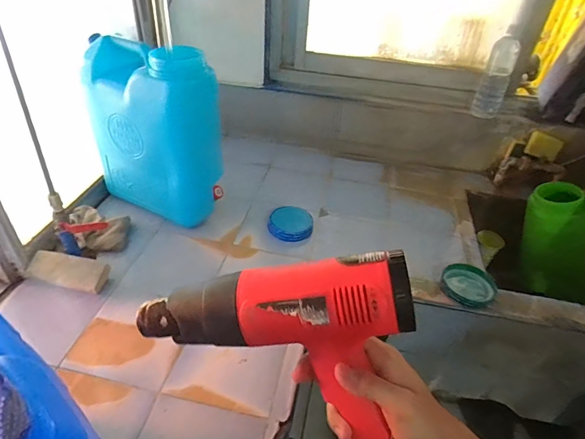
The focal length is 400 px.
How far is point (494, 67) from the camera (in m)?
1.266
